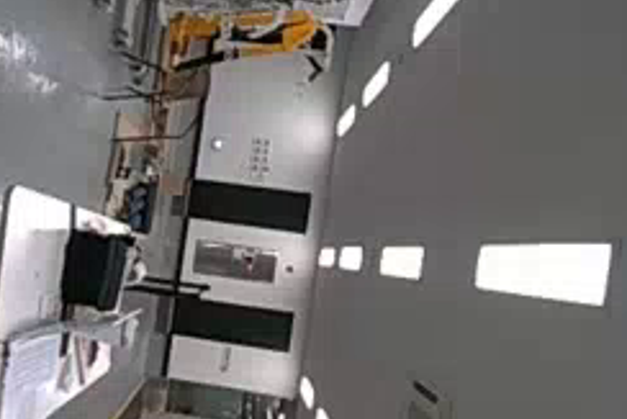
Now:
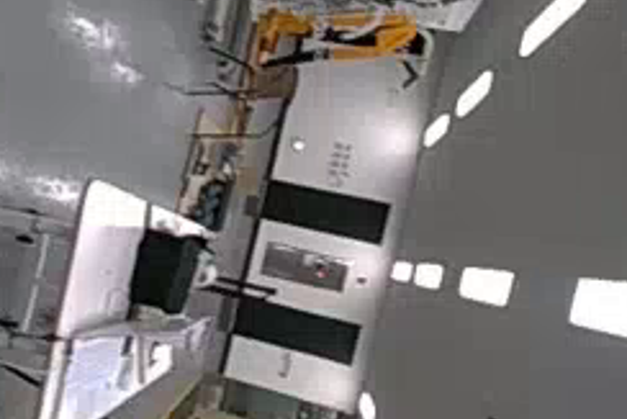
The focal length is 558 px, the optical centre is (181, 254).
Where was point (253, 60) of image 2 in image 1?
[165, 63]
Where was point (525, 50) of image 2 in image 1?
[416, 40]
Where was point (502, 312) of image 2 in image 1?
[417, 284]
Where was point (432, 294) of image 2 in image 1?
[355, 275]
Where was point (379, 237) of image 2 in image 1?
[303, 227]
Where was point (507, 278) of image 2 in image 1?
[418, 252]
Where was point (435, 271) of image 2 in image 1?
[356, 253]
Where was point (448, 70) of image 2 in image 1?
[351, 63]
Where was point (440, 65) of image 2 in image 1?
[344, 58]
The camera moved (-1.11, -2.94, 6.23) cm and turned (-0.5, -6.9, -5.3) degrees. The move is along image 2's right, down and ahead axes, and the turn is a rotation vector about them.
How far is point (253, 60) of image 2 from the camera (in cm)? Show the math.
Same point in image 1: (165, 63)
Lens distortion: small
Without the rotation = (165, 63) rotated by (0.5, 6.9, 5.3) degrees = (250, 59)
Parallax in x = 250 - 253 = -3 px, too small to triangulate
Estimated depth ≈ 552.3 cm
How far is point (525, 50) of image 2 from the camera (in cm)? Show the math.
Same point in image 1: (416, 40)
Lens distortion: small
Without the rotation = (416, 40) rotated by (0.5, 6.9, 5.3) degrees = (522, 48)
Parallax in x = 522 - 525 = -3 px, too small to triangulate
Estimated depth ≈ 508.4 cm
